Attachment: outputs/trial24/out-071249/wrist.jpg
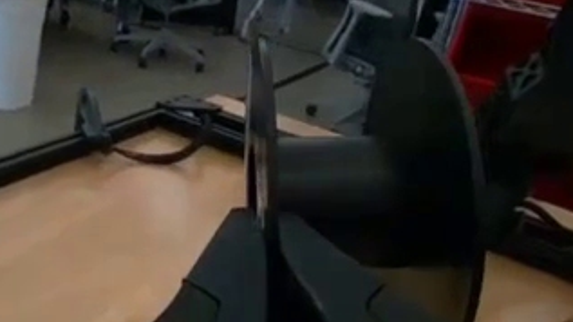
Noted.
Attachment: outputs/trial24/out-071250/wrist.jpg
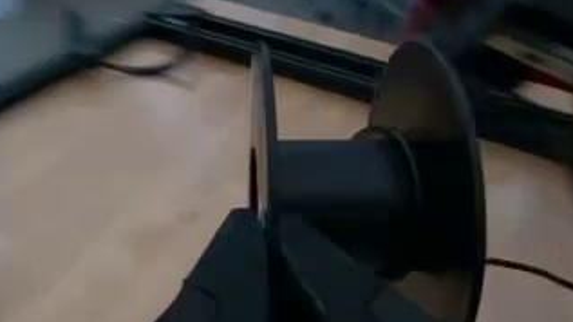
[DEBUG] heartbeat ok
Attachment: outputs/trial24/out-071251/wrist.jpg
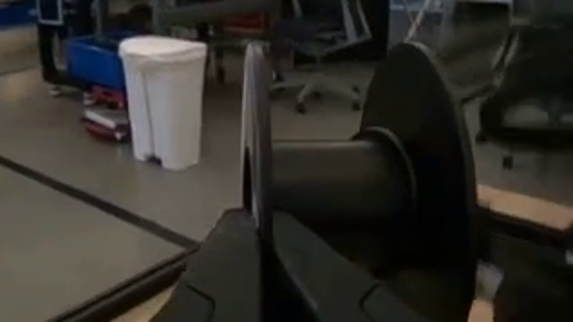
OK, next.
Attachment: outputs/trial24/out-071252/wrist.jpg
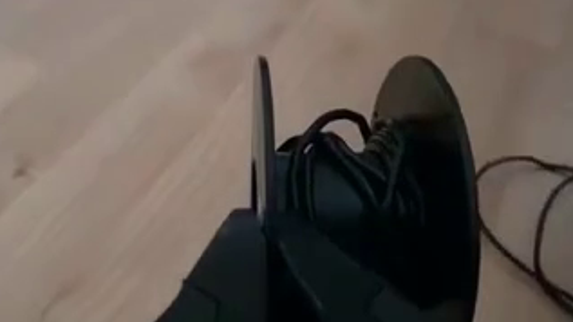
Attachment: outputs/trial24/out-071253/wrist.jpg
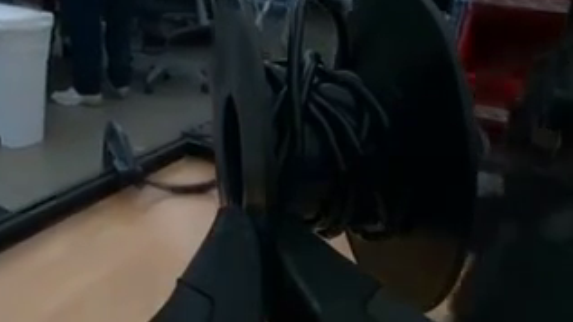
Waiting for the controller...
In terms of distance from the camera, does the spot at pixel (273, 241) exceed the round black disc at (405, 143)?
no
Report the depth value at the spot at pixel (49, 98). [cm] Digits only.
325.8
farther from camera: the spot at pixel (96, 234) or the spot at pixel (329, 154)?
spot at pixel (96, 234)
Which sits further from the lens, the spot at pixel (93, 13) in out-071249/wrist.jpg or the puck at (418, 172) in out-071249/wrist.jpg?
spot at pixel (93, 13) in out-071249/wrist.jpg
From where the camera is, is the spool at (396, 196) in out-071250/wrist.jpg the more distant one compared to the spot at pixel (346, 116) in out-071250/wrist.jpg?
no
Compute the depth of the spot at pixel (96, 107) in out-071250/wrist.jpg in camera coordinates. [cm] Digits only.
53.4
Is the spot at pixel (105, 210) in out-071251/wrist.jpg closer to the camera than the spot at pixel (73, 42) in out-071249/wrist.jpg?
yes
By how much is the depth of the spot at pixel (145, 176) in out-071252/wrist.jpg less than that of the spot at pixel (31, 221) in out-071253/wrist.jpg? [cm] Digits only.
21.8
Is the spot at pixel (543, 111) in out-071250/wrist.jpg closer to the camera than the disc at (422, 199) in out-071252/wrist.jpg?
no
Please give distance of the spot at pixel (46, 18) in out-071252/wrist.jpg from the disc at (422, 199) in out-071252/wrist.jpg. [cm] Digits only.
25.3
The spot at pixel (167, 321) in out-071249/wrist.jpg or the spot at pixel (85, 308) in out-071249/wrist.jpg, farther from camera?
spot at pixel (85, 308) in out-071249/wrist.jpg
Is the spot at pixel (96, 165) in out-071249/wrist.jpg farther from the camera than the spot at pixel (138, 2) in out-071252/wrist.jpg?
yes
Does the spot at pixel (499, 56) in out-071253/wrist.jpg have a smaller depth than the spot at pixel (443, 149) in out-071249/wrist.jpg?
no
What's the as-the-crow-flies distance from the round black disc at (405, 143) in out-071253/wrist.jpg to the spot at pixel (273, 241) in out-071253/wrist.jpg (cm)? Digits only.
4.7
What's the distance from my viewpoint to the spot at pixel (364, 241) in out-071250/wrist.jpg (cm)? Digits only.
13.4
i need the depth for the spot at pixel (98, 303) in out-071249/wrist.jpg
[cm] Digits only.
37.6
